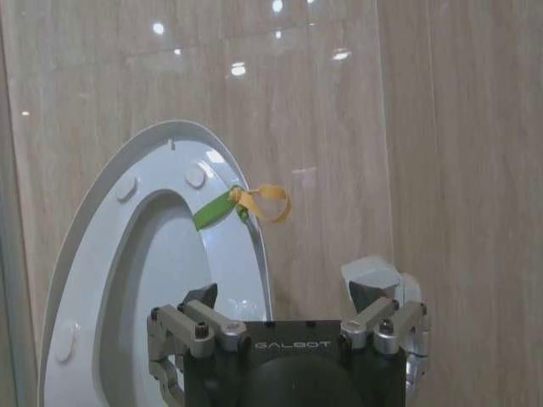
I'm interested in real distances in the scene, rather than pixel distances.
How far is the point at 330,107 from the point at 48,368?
69.2 cm

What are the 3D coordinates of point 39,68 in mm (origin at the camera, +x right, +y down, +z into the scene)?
(-695, -304, 804)

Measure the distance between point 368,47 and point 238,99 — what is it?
35.0cm

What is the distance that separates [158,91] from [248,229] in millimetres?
518

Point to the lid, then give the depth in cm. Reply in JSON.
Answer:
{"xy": [143, 212], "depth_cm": 49.0}

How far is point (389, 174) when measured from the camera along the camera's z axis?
68.7 cm

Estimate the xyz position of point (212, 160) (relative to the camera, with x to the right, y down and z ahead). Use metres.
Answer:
(-0.109, -0.060, 0.480)

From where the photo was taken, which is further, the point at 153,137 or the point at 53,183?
the point at 53,183

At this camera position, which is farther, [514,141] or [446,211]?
[446,211]

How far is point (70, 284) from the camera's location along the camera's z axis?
473 millimetres

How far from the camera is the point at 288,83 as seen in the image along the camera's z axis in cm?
72.4

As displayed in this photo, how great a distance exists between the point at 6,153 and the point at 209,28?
66.4 cm

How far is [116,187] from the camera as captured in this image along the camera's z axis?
1.646 feet

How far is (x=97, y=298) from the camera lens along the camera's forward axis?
0.456 metres

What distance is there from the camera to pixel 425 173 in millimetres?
561

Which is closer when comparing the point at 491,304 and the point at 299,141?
the point at 491,304

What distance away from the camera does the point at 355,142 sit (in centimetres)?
69.9

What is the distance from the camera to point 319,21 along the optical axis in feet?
2.360
